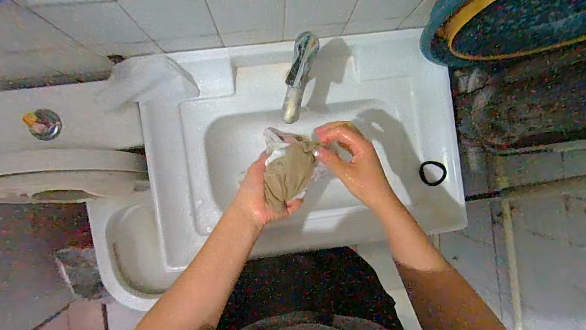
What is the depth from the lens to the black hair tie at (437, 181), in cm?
54.9
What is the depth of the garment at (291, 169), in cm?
36.5
